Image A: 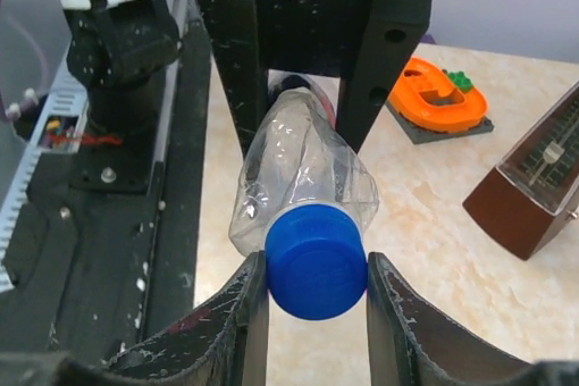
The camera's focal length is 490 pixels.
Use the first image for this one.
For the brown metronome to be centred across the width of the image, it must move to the left.
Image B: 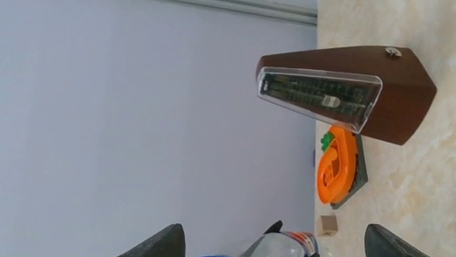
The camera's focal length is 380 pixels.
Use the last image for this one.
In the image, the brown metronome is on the right.
